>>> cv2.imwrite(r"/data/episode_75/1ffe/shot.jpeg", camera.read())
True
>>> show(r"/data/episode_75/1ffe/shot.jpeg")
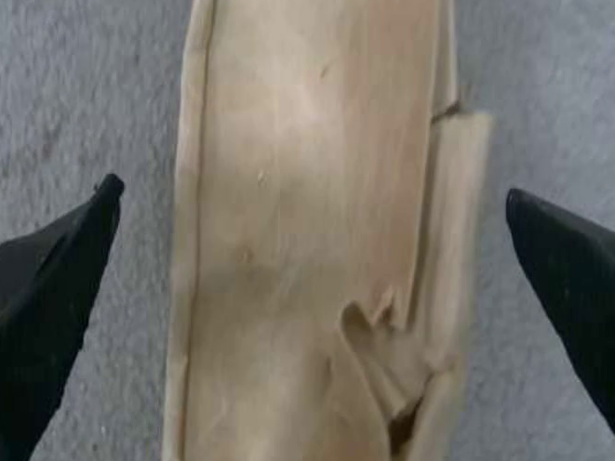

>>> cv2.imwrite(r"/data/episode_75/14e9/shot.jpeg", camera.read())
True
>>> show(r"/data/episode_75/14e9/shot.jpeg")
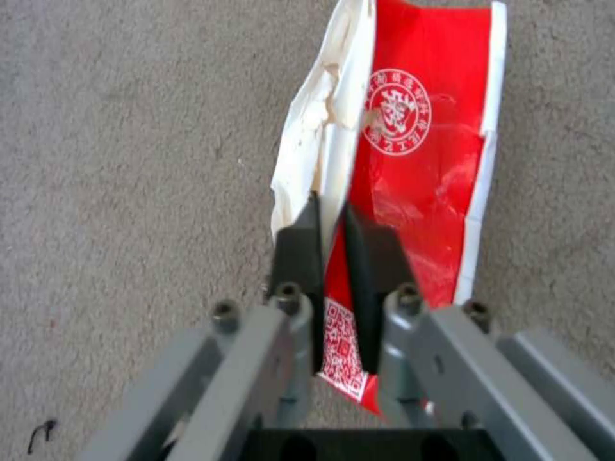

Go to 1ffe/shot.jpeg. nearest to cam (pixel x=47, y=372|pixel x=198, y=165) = pixel x=47, y=372
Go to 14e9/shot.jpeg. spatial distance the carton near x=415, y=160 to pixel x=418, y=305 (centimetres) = 6
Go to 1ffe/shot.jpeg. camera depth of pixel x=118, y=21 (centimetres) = 15
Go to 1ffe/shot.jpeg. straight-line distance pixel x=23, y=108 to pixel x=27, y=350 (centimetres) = 10
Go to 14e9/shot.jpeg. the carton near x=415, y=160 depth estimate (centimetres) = 13
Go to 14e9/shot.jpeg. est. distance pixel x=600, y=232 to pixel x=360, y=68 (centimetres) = 12
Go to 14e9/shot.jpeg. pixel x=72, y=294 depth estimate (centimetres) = 18
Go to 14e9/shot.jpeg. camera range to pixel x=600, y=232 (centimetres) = 14
